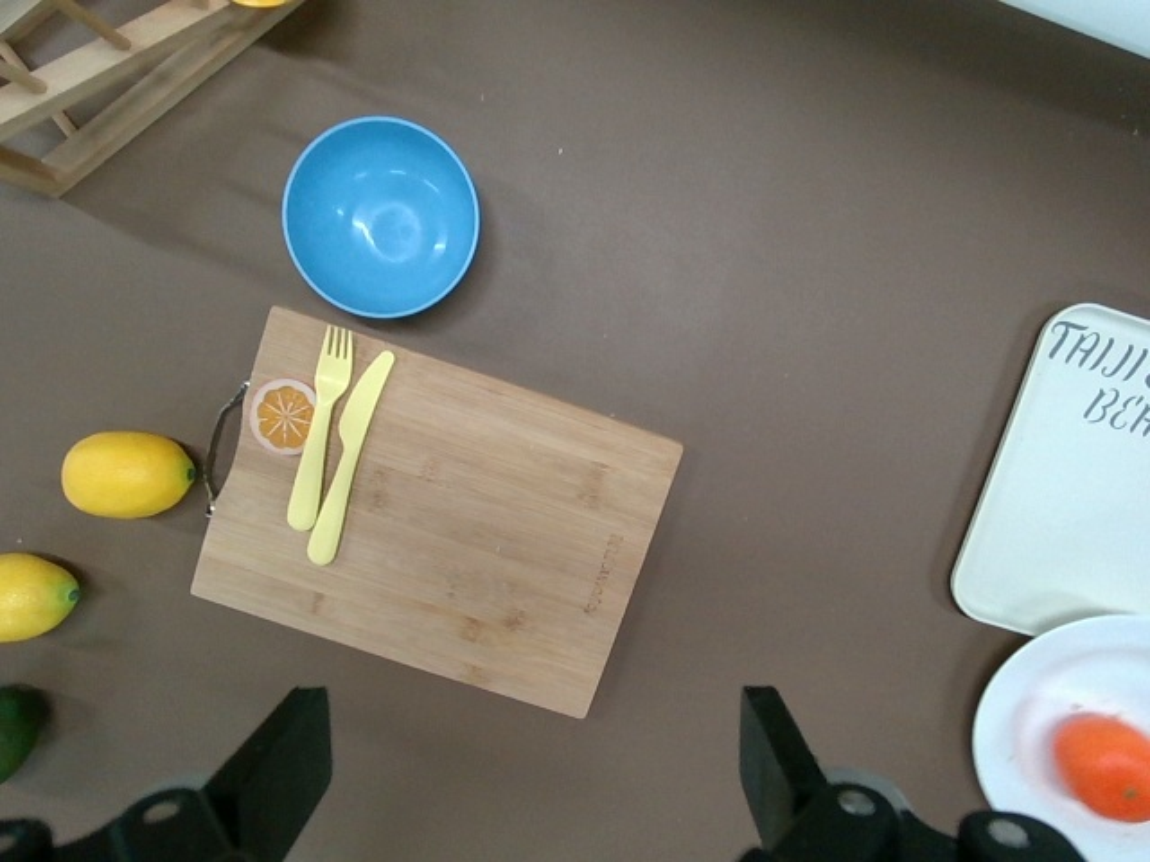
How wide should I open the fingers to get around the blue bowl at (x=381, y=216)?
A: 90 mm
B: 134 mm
B
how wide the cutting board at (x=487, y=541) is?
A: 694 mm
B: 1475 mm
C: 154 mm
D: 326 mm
D
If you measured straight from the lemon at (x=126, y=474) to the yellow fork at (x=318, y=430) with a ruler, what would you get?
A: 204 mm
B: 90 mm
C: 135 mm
C
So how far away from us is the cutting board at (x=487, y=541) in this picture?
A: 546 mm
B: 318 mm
A
